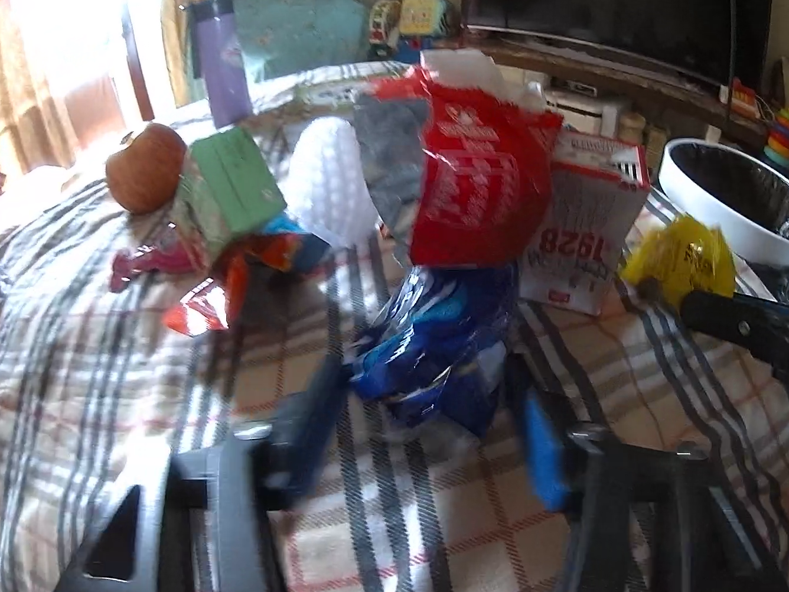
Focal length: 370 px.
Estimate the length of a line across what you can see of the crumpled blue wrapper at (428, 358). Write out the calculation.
Physical span: about 5.0 cm
Endpoints: (417, 426), (443, 269)
Span in the image = sqrt((443 - 417)^2 + (426 - 269)^2) = 159 px
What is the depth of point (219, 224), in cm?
14.2
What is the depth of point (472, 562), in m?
0.091
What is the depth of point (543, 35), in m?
1.127
